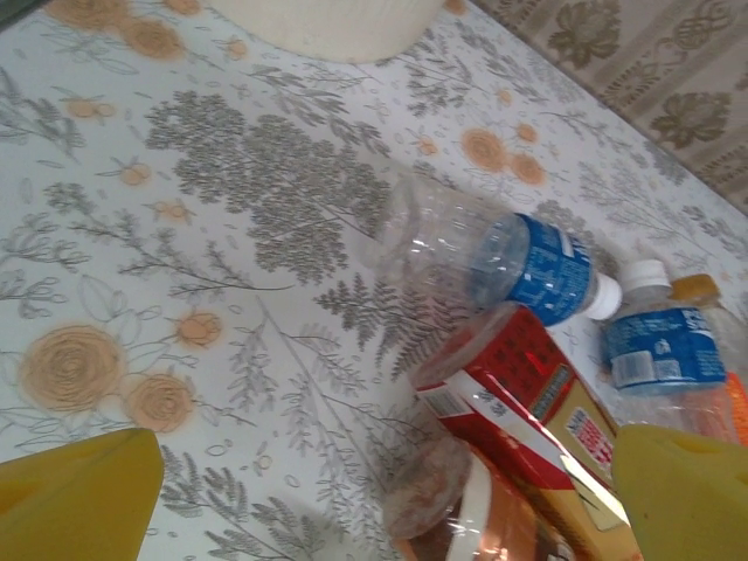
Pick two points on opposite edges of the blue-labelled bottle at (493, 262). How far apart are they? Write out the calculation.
Physical size ≈ 16.1 cm
Endpoints: (381, 220), (616, 308)
Size in pixels = √((616 - 381)² + (308 - 220)²) = 251 px
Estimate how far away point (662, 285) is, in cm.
31.2
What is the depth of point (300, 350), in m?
0.247
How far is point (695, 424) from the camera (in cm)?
30.3
